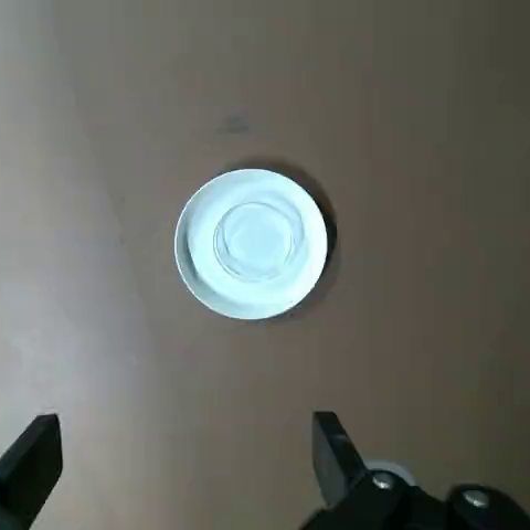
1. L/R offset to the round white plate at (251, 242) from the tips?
It's 5 cm right.
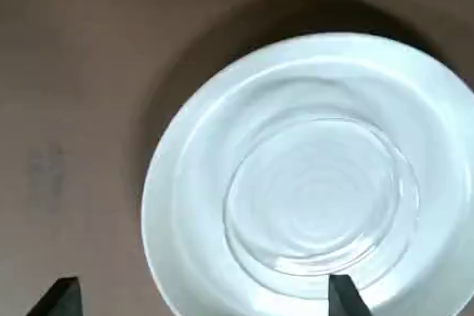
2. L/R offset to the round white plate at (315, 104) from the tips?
It's 5 cm right.
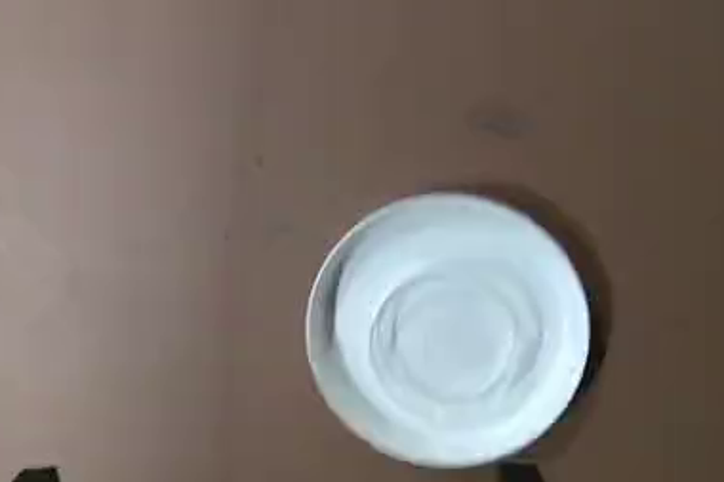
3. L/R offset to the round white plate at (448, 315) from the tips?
It's 9 cm right.
